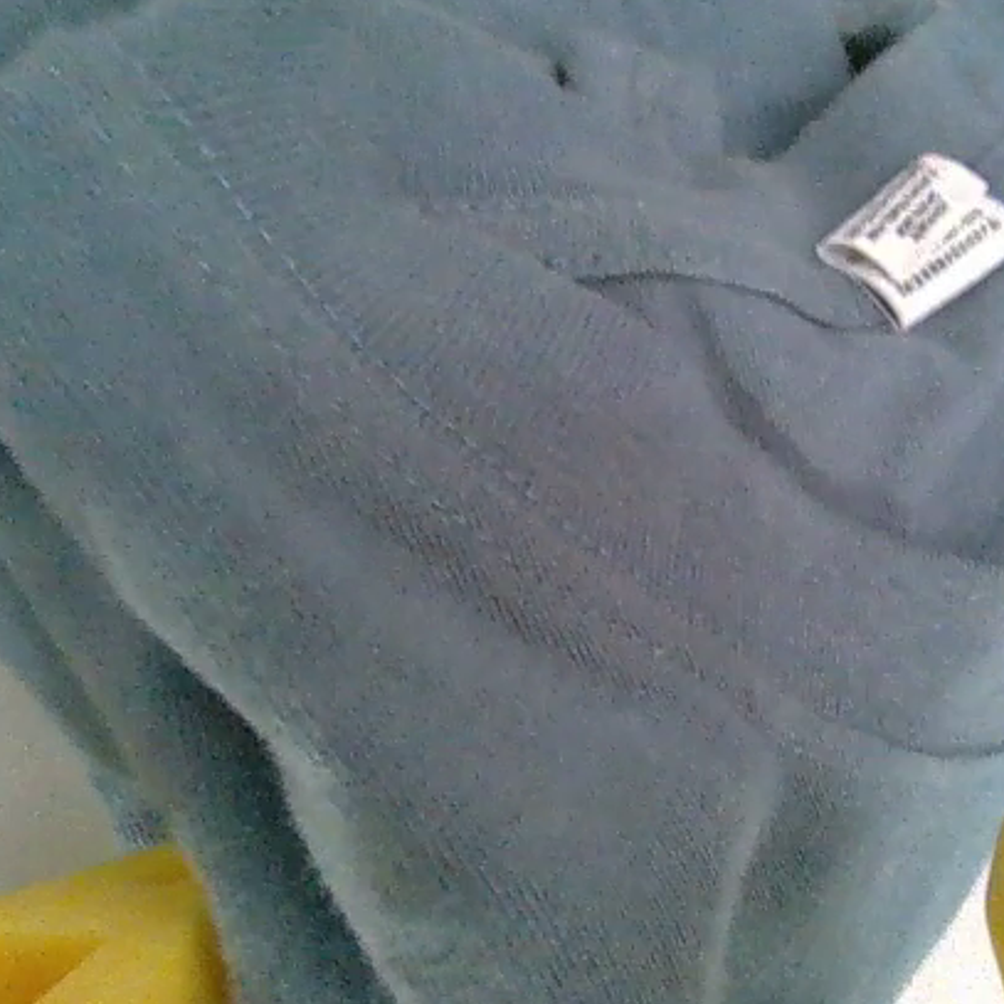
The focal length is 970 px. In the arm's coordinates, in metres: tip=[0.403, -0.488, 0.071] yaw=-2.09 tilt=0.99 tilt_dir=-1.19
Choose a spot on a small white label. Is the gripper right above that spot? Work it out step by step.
Small white label: pixel (968, 228)
Going straight down, the gripper lands at: (429, 845)
Gap right in the picture ≈ 0.040 m
Gap up in the picture ≈ 0.076 m
Picture right, in the arm's axes = (cos(yaw), sin(yaw)) = (cos(-2.09), sin(-2.09)) = (-0.496, -0.868)
Picture up, in the arm's axes = (-sin(yaw), cos(yaw)) = (0.868, -0.496)
Move = gap right × picture right + gap up × picture up = 0.040 × (-0.496, -0.868) + 0.076 × (0.868, -0.496) = (0.046, -0.072) m
Goal = tip + move = (0.403, -0.488) + (0.046, -0.072) = (0.449, -0.560) m
Length of the move = √(0.046² + (-0.072)²) = 0.085 m
Lined up (within 0.02 m)? 0.085 ≥ 0.02, so no
